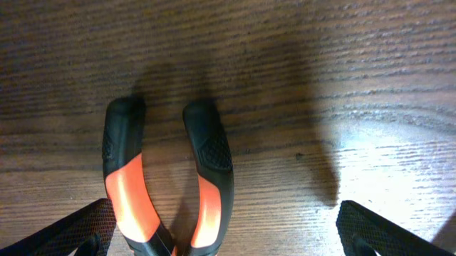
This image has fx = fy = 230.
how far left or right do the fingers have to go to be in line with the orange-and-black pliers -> 4 cm to the left
